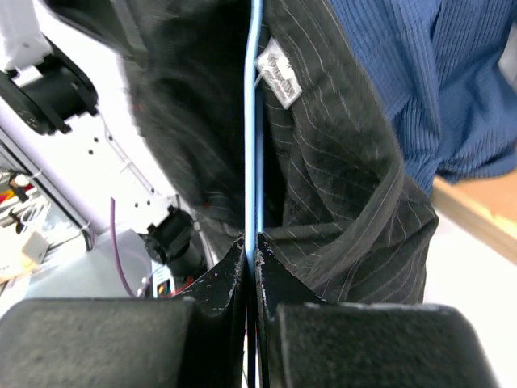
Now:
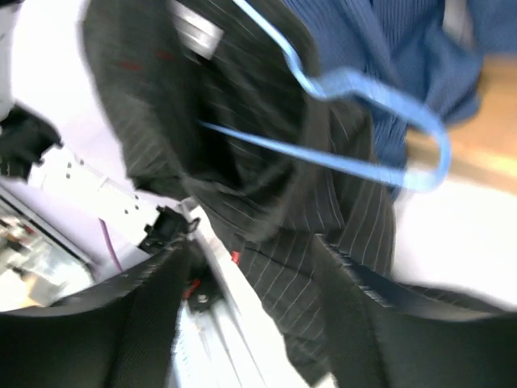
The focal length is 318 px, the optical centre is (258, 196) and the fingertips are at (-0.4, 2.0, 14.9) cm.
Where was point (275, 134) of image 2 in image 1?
[322, 216]
